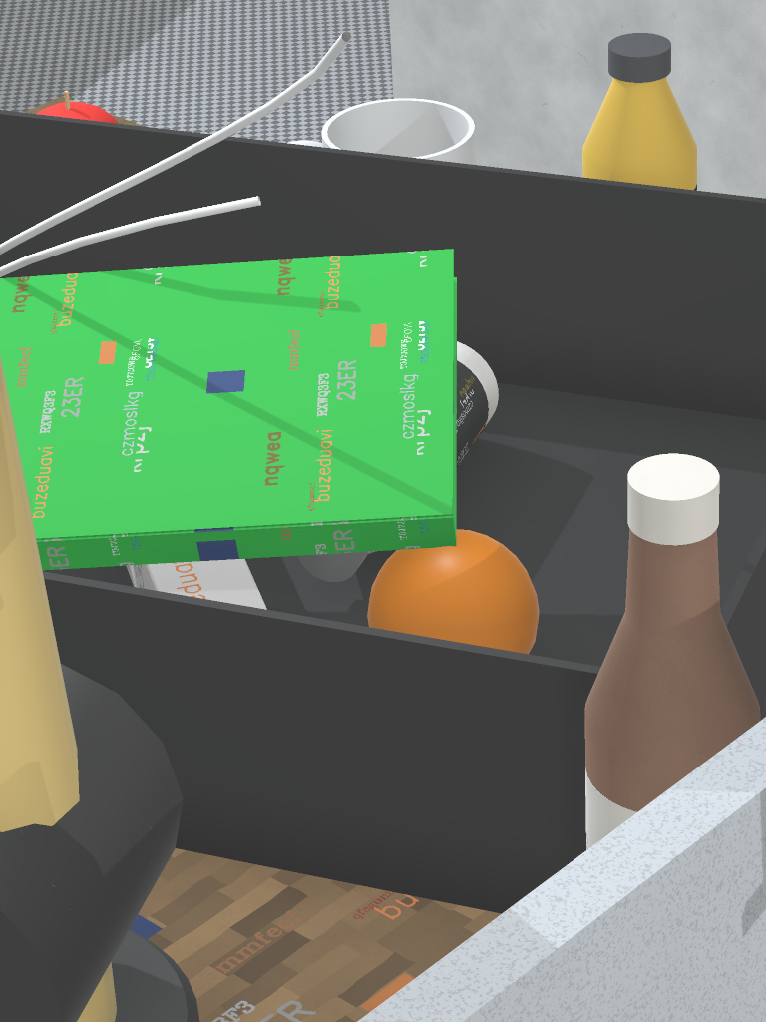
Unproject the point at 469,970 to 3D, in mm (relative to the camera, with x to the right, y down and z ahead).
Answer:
(22, 116, 755)

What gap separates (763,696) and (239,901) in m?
0.222

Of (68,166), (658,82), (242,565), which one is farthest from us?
(68,166)

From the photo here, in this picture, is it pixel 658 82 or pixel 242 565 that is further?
pixel 658 82

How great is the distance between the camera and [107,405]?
1301 millimetres

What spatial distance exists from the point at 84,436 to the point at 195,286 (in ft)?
0.337

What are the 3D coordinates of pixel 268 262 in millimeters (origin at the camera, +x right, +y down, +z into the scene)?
(-52, -112, 1357)

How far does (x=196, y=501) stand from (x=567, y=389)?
0.304m

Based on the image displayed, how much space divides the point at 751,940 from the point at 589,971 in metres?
0.078

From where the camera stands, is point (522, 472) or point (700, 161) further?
point (700, 161)

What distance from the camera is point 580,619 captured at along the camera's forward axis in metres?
1.324

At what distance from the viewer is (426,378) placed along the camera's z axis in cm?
129.2

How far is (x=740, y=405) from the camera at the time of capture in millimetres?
1468

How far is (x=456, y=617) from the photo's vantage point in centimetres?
123.1

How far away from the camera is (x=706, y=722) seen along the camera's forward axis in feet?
3.286

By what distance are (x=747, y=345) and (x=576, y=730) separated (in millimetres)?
401

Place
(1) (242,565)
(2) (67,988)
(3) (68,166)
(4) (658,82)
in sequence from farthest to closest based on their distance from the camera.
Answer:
(3) (68,166) → (4) (658,82) → (1) (242,565) → (2) (67,988)

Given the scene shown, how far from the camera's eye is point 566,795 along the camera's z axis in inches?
43.90

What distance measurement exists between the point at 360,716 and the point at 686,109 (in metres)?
0.885

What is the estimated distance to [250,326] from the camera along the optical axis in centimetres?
132.7

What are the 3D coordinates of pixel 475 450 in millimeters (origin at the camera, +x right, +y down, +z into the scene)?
(45, -29, 1455)

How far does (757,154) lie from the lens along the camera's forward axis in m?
1.899

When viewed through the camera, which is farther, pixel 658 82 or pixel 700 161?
pixel 700 161
